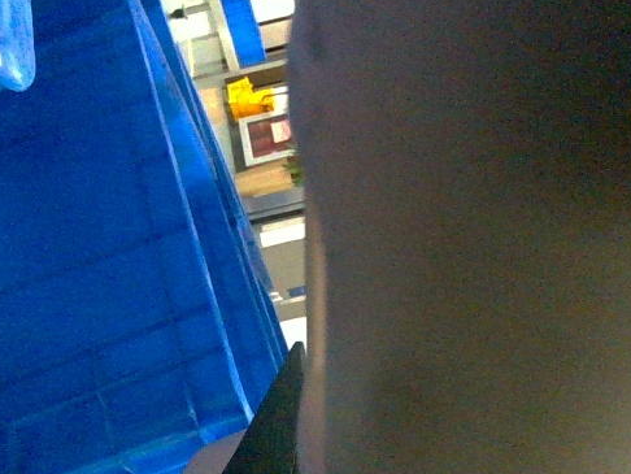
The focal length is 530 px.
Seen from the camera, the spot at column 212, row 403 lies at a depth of 0.289 m.
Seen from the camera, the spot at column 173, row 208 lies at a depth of 0.362 m.
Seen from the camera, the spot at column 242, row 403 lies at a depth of 0.289 m.
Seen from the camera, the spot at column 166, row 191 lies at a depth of 0.370 m.
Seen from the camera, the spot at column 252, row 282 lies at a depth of 0.707 m.
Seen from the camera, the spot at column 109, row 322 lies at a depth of 0.327 m.
